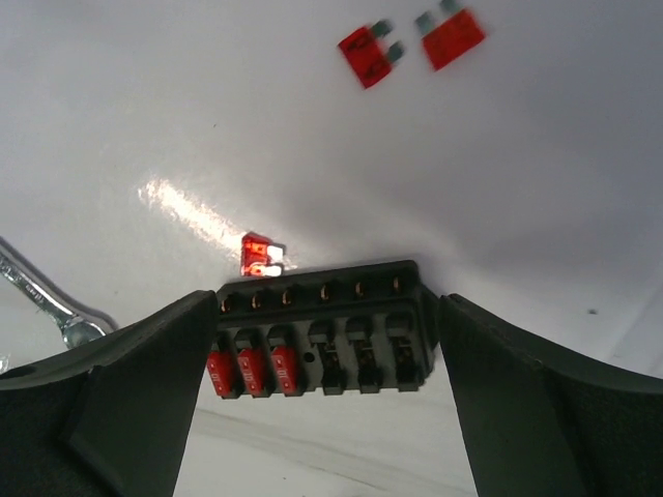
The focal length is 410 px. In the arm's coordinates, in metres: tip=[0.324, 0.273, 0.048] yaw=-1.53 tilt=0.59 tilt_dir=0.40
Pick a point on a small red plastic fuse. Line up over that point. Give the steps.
Small red plastic fuse: pixel (252, 362)
Spot straight below the gripper: (335, 274)
Offset right in the image ≈ -0.033 m
Offset up in the image ≈ -0.038 m
Image right, in the arm's axes = (cos(yaw), sin(yaw)) = (cos(-1.53), sin(-1.53)) = (0.041, -0.999)
Image up, in the arm's axes = (-sin(yaw), cos(yaw)) = (0.999, 0.041)
Move = offset right · image right + offset up · image up = -0.033 · (0.041, -0.999) + (-0.038) · (0.999, 0.041) = (-0.039, 0.031) m
Target = tip + move = (0.324, 0.273) + (-0.039, 0.031) = (0.285, 0.304) m
Length of the move = √((-0.039)² + 0.031²) = 0.050 m
Lined up before moving (within 0.02 m)? 0.050 ≥ 0.02, so no
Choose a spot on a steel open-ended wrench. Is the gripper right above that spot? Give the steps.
Steel open-ended wrench: pixel (81, 323)
Spot straight below the gripper: (335, 274)
Offset right in the image ≈ -0.144 m
Offset up in the image ≈ -0.043 m
Image right, in the arm's axes = (cos(yaw), sin(yaw)) = (cos(-1.53), sin(-1.53)) = (0.041, -0.999)
Image up, in the arm's axes = (-sin(yaw), cos(yaw)) = (0.999, 0.041)
Move = offset right · image right + offset up · image up = -0.144 · (0.041, -0.999) + (-0.043) · (0.999, 0.041) = (-0.049, 0.142) m
Target = tip + move = (0.324, 0.273) + (-0.049, 0.142) = (0.275, 0.415) m
Length of the move = √((-0.049)² + 0.142²) = 0.150 m
Lined up (within 0.02 m)? 0.150 ≥ 0.02, so no
